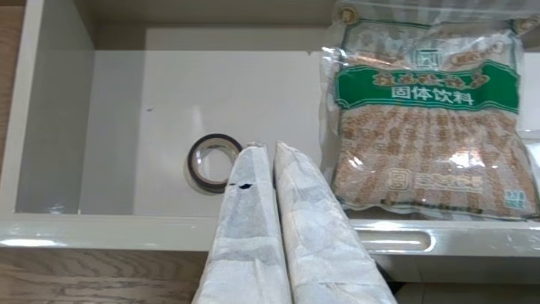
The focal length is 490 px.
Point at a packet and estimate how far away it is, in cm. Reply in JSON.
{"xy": [425, 118], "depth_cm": 51.0}
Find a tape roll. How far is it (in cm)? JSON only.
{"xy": [213, 161], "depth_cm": 56.4}
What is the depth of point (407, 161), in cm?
49.1
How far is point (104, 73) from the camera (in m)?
0.603
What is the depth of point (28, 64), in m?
0.431
